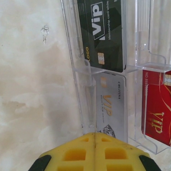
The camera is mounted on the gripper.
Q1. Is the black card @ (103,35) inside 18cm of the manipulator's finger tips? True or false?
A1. true

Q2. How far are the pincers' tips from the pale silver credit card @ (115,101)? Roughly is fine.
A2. 6cm from the fingertips.

